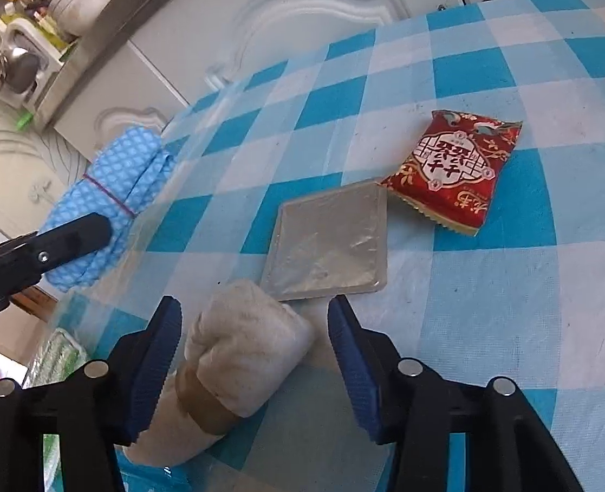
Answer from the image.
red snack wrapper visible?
Yes

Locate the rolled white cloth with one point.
(235, 360)

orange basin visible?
No

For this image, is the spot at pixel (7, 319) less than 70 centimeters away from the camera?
No

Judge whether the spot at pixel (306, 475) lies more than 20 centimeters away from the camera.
No

